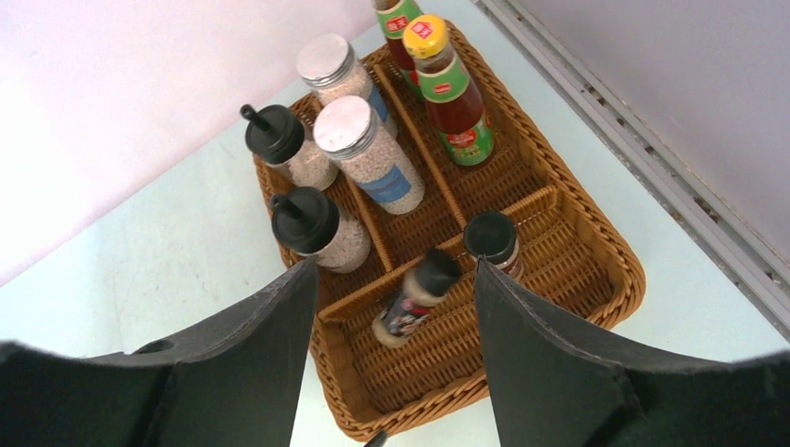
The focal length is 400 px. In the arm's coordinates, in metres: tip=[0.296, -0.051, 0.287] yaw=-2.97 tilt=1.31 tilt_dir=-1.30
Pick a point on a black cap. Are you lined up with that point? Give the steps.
Black cap: pixel (306, 218)
Spot straight below the gripper: (498, 343)
Error right in the picture ≈ -0.150 m
Error up in the picture ≈ 0.107 m
Picture right, in the arm's axes = (cos(yaw), sin(yaw)) = (cos(-2.97), sin(-2.97)) = (-0.985, -0.171)
Picture up, in the arm's axes = (-sin(yaw), cos(yaw)) = (0.171, -0.985)
Move = error right × picture right + error up × picture up = -0.150 × (-0.985, -0.171) + 0.107 × (0.171, -0.985) = (0.166, -0.080) m
Goal = tip + move = (0.296, -0.051) + (0.166, -0.080) = (0.462, -0.131) m
Length of the move = √(0.166² + (-0.080)²) = 0.184 m
Lined up (within 0.02 m)? 0.184 ≥ 0.02, so no
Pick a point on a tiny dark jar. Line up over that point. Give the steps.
Tiny dark jar: pixel (489, 232)
Spot straight below the gripper: (498, 343)
Error right in the picture ≈ 0.015 m, after correcting for the viewing angle (in raw pixels, the point is left of the landing spot)
Error up in the picture ≈ 0.071 m
Picture right, in the arm's axes = (cos(yaw), sin(yaw)) = (cos(-2.97), sin(-2.97)) = (-0.985, -0.171)
Picture up, in the arm's axes = (-sin(yaw), cos(yaw)) = (0.171, -0.985)
Move = error right × picture right + error up × picture up = 0.015 × (-0.985, -0.171) + 0.071 × (0.171, -0.985) = (-0.003, -0.072) m
Goal = tip + move = (0.296, -0.051) + (-0.003, -0.072) = (0.293, -0.123) m
Length of the move = √((-0.003)² + (-0.072)²) = 0.072 m
Already lined up (within 0.02 m)? 0.072 ≥ 0.02, so no
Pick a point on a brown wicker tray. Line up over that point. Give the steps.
Brown wicker tray: pixel (393, 388)
Spot straight below the gripper: (498, 343)
Error right in the picture ≈ -0.105 m
Error up in the picture ≈ -0.041 m
Picture right, in the arm's axes = (cos(yaw), sin(yaw)) = (cos(-2.97), sin(-2.97)) = (-0.985, -0.171)
Picture up, in the arm's axes = (-sin(yaw), cos(yaw)) = (0.171, -0.985)
Move = error right × picture right + error up × picture up = -0.105 × (-0.985, -0.171) + (-0.041) × (0.171, -0.985) = (0.096, 0.058) m
Goal = tip + move = (0.296, -0.051) + (0.096, 0.058) = (0.392, 0.007) m
Length of the move = √(0.096² + 0.058²) = 0.112 m
Already lined up (within 0.02 m)? 0.112 ≥ 0.02, so no
